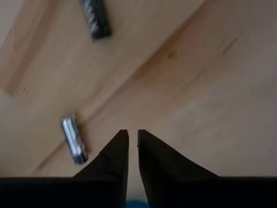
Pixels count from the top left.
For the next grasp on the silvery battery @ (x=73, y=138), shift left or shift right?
left
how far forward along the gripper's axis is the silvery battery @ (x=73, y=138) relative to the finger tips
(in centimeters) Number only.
5.4
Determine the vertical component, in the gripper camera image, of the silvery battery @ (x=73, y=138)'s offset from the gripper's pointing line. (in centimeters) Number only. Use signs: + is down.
3.2
